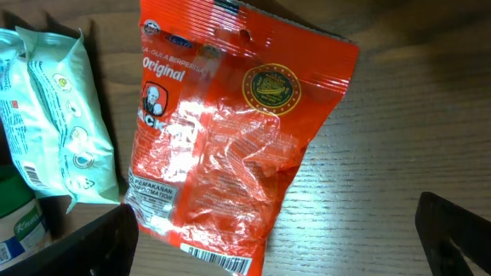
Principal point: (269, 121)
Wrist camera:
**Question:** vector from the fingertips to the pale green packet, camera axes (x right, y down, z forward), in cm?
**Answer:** (-14.4, -1.6, 9.5)

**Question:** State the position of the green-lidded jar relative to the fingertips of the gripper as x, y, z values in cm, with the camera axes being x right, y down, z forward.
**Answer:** (-18.9, 5.5, 11.8)

